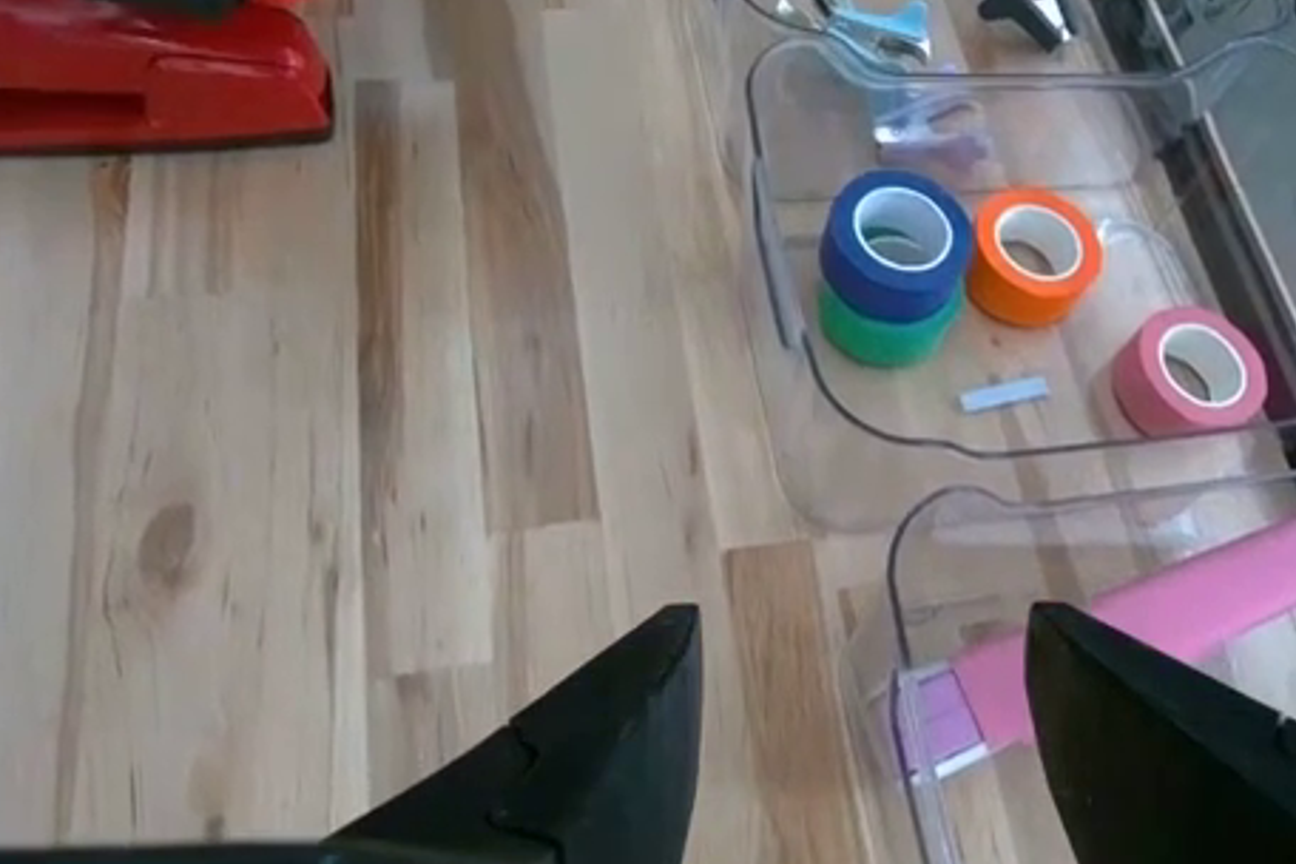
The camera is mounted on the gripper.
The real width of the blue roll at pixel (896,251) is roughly 5.9 cm.
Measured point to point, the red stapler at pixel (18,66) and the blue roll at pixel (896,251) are 35.0 cm apart.
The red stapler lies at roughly 35.2 cm from the camera.
